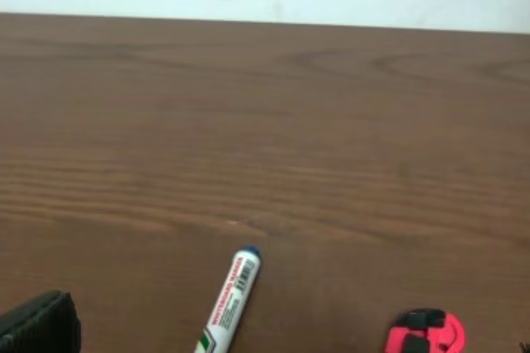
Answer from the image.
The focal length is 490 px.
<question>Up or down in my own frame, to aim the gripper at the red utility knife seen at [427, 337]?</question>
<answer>Move down.</answer>
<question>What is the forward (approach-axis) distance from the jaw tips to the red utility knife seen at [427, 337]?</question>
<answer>10.7 centimeters ahead.</answer>
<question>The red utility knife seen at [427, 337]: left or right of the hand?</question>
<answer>That's right.</answer>
